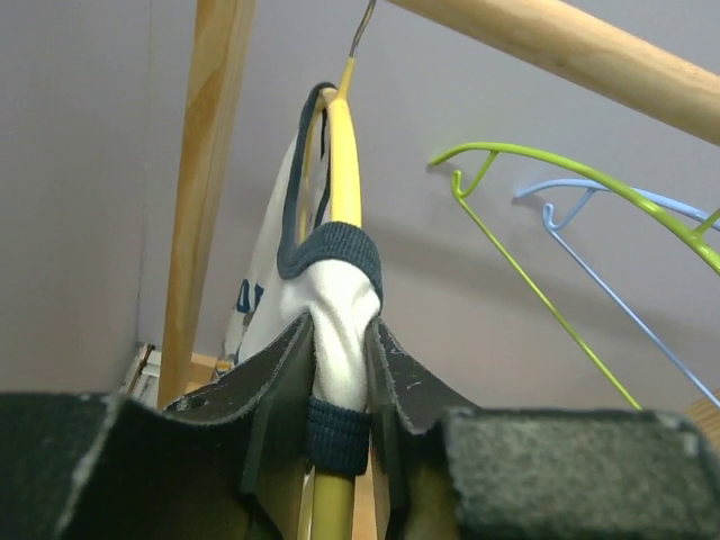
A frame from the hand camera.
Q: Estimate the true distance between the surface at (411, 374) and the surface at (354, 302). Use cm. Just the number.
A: 4.6
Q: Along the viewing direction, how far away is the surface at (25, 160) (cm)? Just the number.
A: 23.7
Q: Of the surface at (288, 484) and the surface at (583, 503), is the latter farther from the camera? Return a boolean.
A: False
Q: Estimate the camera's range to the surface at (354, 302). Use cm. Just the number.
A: 13.6
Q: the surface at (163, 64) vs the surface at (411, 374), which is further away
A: surface at (163, 64)
